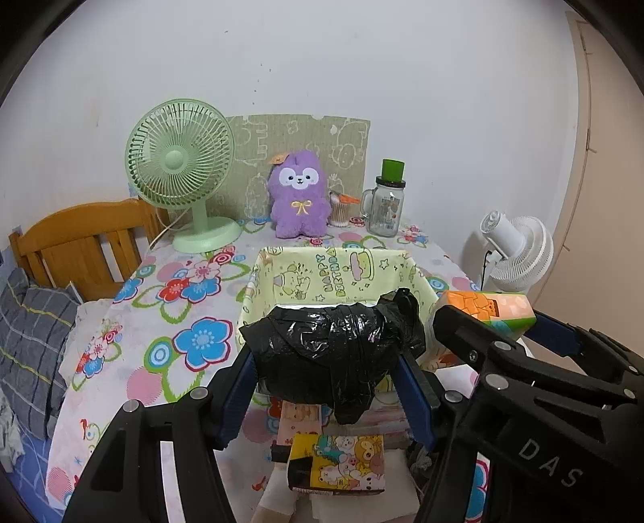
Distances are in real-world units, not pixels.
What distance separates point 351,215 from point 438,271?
269 mm

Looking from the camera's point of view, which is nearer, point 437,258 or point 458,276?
point 458,276

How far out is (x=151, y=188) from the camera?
1.137 ft

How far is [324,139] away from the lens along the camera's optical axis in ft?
1.84

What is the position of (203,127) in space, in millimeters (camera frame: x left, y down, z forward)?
(205, -260, 324)

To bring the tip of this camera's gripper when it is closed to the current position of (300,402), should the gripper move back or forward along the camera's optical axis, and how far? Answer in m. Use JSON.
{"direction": "back", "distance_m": 0.028}

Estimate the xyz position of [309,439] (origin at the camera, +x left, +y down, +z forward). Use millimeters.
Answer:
(11, 124, 164)

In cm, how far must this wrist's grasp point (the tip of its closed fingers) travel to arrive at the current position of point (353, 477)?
11.2

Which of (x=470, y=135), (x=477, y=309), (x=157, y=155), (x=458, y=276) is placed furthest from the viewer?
(x=470, y=135)

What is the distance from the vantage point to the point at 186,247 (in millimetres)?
479

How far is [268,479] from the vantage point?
164 millimetres

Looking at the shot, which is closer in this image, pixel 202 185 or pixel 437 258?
pixel 202 185

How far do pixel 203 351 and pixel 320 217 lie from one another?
38.2 cm

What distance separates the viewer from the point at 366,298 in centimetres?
34.6

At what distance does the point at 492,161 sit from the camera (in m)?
0.64

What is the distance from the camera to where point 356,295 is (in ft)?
1.12

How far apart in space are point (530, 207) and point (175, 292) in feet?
4.16

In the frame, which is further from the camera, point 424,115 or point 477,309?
point 424,115

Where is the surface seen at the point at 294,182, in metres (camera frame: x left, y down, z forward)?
(0.068, -0.221, 0.521)

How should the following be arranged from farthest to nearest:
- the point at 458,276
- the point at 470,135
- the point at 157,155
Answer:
1. the point at 470,135
2. the point at 458,276
3. the point at 157,155

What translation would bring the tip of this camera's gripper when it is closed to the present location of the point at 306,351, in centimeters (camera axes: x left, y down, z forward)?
(0.7, -0.7, -3.6)

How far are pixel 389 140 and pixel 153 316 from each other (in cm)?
67.7

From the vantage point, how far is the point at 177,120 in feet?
0.97

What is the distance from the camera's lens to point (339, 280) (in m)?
0.33

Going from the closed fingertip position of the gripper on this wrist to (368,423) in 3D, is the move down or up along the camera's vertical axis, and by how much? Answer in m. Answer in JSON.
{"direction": "down", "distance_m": 0.096}

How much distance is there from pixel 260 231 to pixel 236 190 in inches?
5.75

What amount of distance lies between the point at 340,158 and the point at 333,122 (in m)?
0.10
